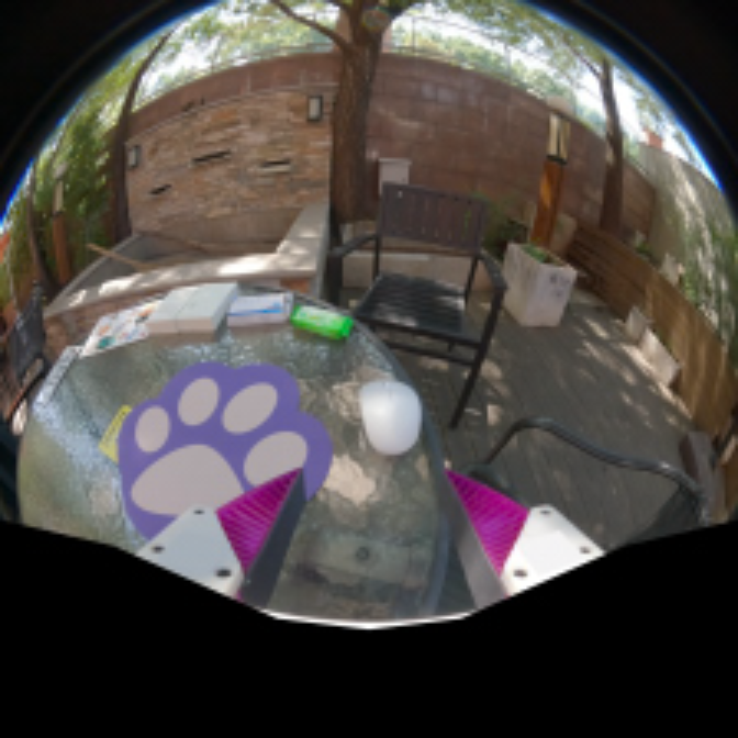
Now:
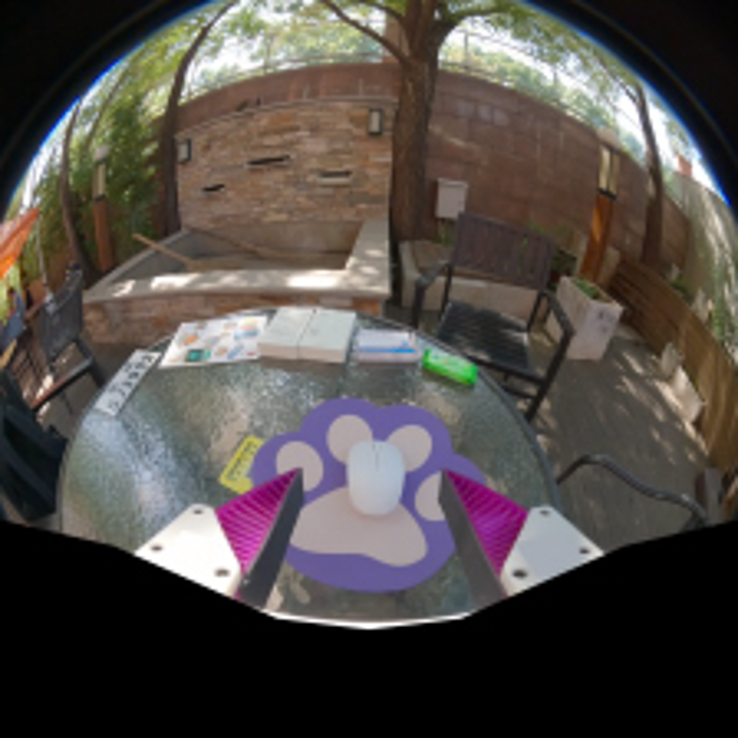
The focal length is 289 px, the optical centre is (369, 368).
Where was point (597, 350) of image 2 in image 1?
[553, 316]
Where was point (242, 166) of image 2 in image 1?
[186, 165]
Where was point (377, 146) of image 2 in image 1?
[317, 132]
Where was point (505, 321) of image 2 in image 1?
[441, 288]
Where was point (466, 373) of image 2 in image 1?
[335, 327]
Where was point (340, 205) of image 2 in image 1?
[281, 193]
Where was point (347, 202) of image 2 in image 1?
[288, 190]
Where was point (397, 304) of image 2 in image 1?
[338, 285]
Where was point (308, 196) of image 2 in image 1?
[249, 187]
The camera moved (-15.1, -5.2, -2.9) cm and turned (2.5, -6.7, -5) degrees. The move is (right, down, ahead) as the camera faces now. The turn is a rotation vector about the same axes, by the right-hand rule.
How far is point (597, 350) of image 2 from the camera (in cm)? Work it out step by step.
Match in image 1: (553, 316)
Lens distortion: too large to triangulate
Estimated depth ≈ 175.0 cm
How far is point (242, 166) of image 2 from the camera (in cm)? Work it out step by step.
Match in image 1: (186, 165)
Lens distortion: too large to triangulate
Estimated depth ≈ 230.9 cm
